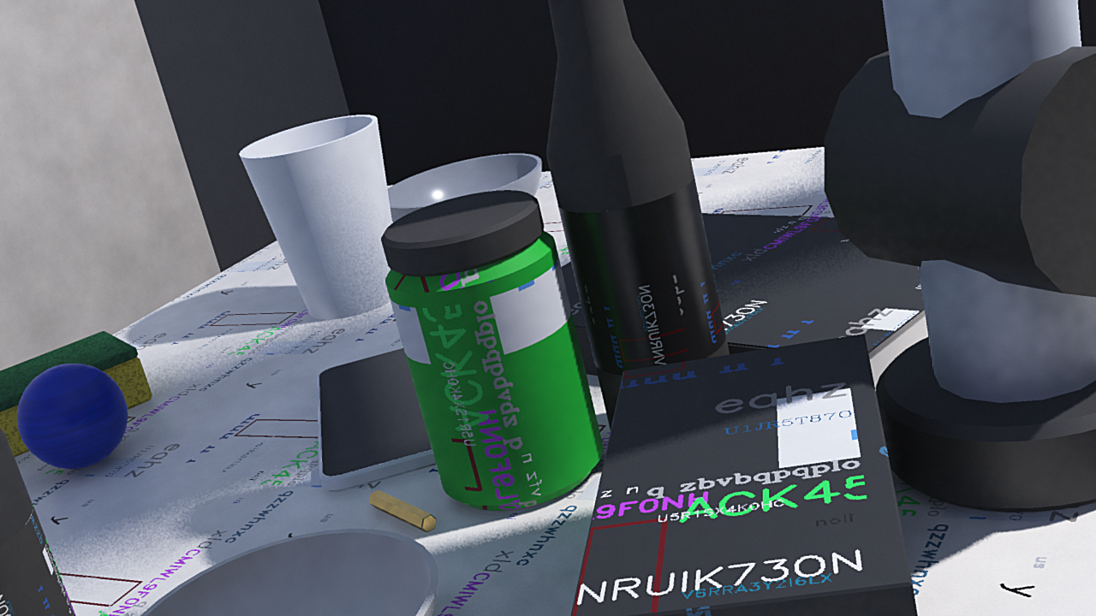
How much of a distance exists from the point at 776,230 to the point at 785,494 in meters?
0.380

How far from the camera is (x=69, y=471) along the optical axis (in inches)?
30.26

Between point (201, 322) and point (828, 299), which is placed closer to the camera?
point (828, 299)

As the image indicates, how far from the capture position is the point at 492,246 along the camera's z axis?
0.569 m

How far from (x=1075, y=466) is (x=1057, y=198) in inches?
3.87

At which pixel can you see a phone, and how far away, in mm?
(369, 423), 715 mm

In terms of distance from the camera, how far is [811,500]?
42.8cm

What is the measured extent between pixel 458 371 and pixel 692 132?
3516 mm

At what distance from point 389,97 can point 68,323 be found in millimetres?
3549

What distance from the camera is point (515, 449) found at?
59.2 cm

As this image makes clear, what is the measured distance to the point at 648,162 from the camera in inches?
22.82

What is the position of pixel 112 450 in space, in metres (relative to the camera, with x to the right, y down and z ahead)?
(-0.235, 0.077, 0.765)

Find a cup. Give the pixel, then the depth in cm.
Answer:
(327, 210), 88.3 cm

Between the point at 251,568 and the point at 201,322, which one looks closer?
the point at 251,568

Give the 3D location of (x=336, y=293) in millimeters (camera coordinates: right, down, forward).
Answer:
(-135, -9, 908)

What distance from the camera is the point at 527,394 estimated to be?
58.6cm

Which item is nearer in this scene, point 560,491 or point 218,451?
point 560,491

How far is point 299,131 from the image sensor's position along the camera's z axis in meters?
0.947

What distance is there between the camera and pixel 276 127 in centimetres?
461.9
